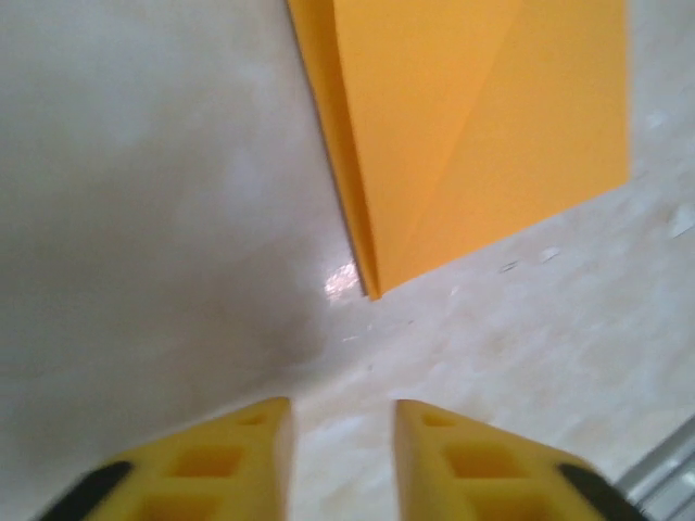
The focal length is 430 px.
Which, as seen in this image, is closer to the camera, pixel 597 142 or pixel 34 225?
pixel 34 225

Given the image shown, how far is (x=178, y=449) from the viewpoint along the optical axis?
69 millimetres

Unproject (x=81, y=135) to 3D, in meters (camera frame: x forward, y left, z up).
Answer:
(0.079, 0.048, 0.024)

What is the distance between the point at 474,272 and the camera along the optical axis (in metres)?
0.122

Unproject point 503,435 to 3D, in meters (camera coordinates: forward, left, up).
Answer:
(0.073, -0.028, -0.029)

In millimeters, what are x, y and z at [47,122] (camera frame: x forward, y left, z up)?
(76, 53, 26)

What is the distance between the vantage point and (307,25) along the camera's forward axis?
87 millimetres

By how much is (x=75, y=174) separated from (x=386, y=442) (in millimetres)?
105

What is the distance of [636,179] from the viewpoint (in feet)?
0.456

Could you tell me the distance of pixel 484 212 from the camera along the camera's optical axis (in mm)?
118

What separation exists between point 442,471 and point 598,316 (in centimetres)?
11.5

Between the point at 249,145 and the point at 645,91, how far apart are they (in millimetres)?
124

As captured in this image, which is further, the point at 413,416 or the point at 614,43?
the point at 614,43

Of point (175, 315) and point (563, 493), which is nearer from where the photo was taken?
point (563, 493)

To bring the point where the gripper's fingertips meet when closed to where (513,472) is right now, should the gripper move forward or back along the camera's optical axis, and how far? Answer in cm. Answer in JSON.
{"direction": "back", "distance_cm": 2.7}

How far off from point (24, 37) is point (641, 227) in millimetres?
176

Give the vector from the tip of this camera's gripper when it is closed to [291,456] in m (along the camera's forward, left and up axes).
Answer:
(0.000, 0.012, -0.008)

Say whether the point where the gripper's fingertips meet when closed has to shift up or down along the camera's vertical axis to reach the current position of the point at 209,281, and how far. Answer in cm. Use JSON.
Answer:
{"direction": "up", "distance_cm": 3.0}

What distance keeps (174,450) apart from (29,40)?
73 millimetres

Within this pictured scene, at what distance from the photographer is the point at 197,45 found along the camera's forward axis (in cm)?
8.2

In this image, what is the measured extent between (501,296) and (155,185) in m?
0.099

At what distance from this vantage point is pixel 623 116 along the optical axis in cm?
12.9

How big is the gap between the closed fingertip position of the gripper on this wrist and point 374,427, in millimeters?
33

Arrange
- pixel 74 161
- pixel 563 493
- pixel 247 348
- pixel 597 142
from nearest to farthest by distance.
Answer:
pixel 563 493
pixel 74 161
pixel 247 348
pixel 597 142

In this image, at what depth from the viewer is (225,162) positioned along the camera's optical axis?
8.9 centimetres

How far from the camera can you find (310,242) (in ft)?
0.332

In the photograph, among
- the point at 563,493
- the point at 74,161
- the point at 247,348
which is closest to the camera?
the point at 563,493
